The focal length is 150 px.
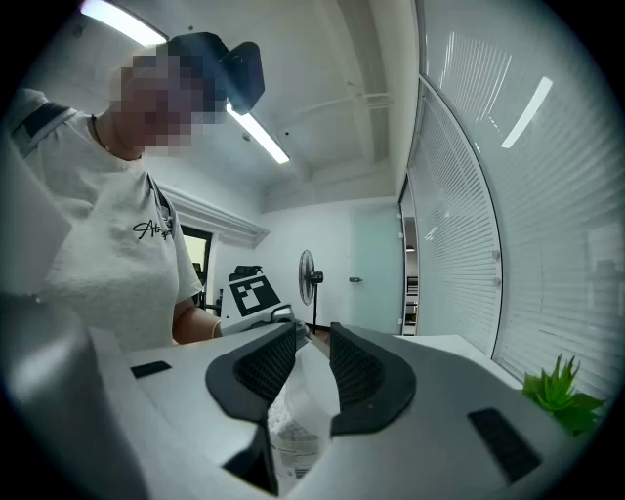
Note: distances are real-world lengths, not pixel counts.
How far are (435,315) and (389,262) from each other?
1.413 m

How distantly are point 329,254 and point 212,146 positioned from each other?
3.035 metres

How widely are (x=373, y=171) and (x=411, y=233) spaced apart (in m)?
1.392

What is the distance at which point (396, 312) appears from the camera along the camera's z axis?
2066 millimetres

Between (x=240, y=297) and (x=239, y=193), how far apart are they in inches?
134.22

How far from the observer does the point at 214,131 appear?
1.809 metres

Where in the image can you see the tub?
(292, 440)

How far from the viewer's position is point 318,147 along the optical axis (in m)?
2.456

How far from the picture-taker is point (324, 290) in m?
2.579

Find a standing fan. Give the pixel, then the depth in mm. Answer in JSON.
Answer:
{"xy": [311, 277], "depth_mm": 1987}

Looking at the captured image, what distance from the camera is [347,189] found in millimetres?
2697

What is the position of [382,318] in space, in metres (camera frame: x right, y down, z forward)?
(1.076, 1.068, 2.139)

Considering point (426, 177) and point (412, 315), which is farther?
point (412, 315)

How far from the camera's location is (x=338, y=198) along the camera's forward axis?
2.736m

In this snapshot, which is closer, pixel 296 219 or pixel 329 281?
pixel 329 281

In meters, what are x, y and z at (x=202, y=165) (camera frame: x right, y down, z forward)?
(-2.018, -1.558, 2.062)

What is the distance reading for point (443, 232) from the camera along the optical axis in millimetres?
804

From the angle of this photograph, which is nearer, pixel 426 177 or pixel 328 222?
pixel 426 177

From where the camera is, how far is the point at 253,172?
2986 mm
